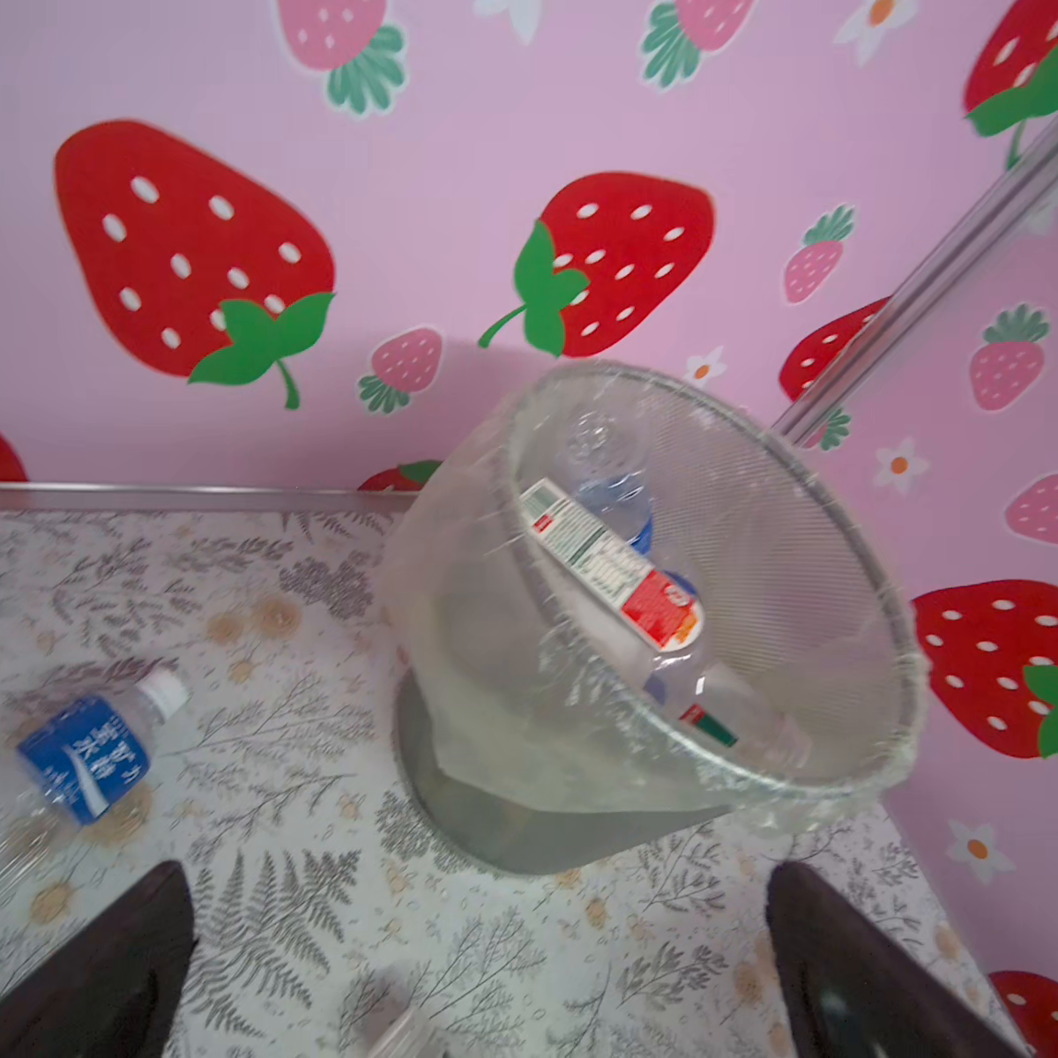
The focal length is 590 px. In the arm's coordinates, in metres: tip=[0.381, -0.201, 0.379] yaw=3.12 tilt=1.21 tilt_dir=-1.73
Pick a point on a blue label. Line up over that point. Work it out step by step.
Blue label: pixel (75, 761)
Going straight down, the gripper lands at: (257, 1057)
Gap right in the picture ≈ -0.138 m
Gap up in the picture ≈ 0.121 m
Picture right, in the arm's axes = (cos(yaw), sin(yaw)) = (cos(3.12), sin(3.12)) = (-1.000, 0.022)
Picture up, in the arm's axes = (-sin(yaw), cos(yaw)) = (-0.022, -1.000)
Move = gap right * picture right + gap up * picture up = -0.138 * (-1.000, 0.022) + 0.121 * (-0.022, -1.000) = (0.135, -0.124) m
New position = tip + move = (0.381, -0.201) + (0.135, -0.124) = (0.516, -0.325) m
Length of the move = sqrt(0.135^2 + (-0.124)^2) = 0.183 m
Lined up before the move (within 0.02 m)? 0.183 >= 0.02, so no
